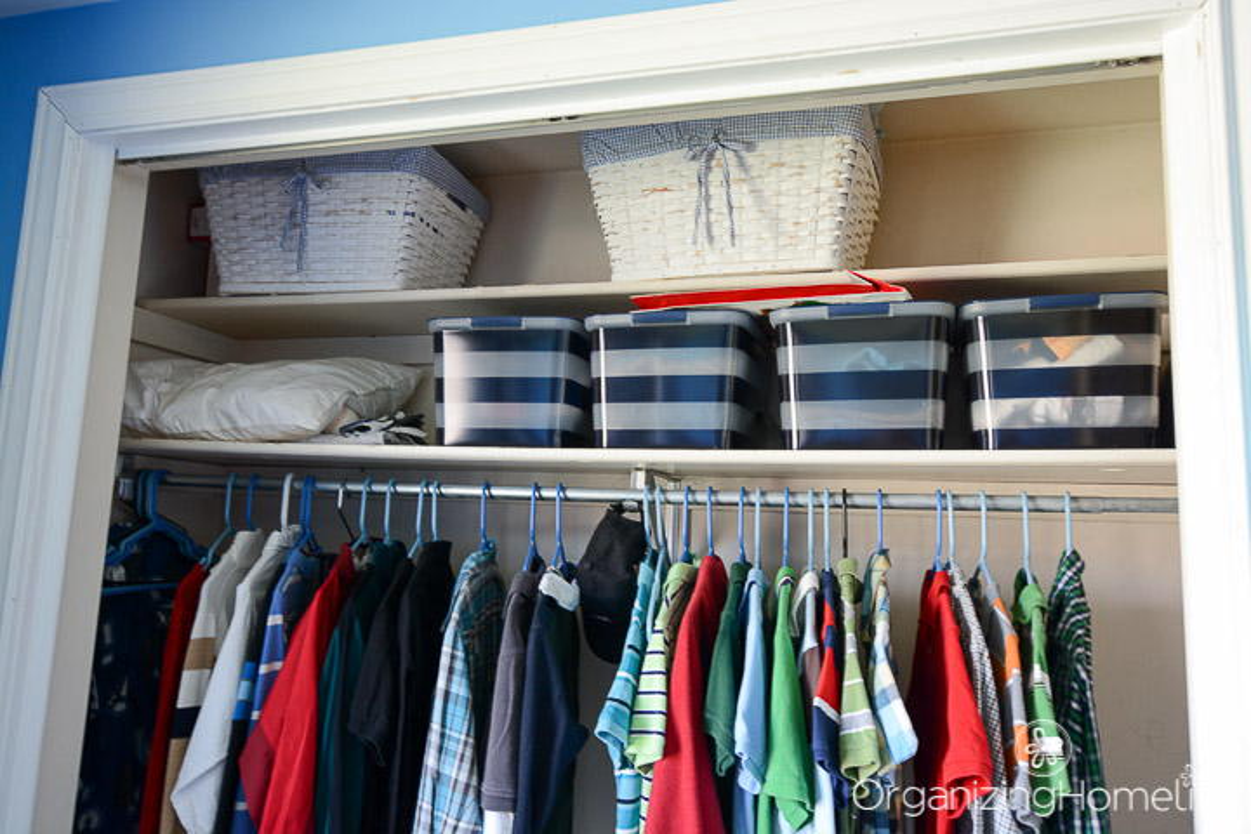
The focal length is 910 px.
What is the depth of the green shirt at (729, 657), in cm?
137.5
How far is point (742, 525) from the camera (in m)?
1.589
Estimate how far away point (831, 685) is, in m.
1.301
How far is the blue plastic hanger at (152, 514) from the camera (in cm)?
184.1
